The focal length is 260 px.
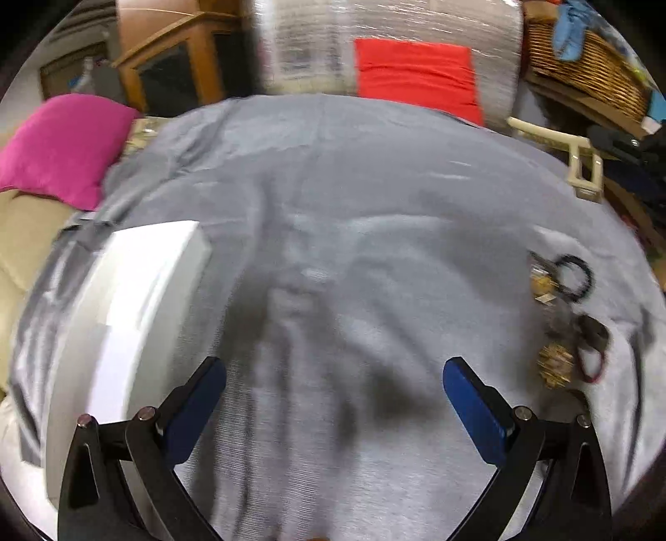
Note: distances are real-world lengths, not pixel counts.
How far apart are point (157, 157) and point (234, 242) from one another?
394 mm

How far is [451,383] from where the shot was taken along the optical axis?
3.88 inches

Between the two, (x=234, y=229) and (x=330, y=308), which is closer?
(x=330, y=308)

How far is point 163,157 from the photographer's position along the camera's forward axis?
0.412 metres

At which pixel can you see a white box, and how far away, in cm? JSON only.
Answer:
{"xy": [125, 300], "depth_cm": 20.5}

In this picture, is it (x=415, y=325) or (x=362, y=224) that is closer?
(x=415, y=325)

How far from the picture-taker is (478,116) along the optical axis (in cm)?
56.7

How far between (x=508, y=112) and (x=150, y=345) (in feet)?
3.901

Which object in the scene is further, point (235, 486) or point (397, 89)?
point (397, 89)

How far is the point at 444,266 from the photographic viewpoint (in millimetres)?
215

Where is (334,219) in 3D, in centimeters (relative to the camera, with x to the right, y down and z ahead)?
(0.2, -7.2, 27.4)

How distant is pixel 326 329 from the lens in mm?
188

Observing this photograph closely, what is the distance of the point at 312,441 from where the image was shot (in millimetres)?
137

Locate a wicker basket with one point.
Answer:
(583, 63)

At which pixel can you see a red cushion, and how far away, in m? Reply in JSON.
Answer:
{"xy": [416, 77], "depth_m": 0.553}

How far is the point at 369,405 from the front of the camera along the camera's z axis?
0.150m

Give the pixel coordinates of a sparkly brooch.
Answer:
(556, 368)

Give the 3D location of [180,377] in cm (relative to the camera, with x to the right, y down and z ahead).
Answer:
(-11.9, 7.1, 16.6)

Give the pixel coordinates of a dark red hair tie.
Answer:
[595, 337]

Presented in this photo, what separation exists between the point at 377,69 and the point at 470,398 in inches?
34.83

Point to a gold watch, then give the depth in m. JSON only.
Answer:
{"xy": [541, 285], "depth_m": 0.183}

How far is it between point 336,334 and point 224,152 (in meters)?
0.476

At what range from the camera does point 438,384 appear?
0.500 feet
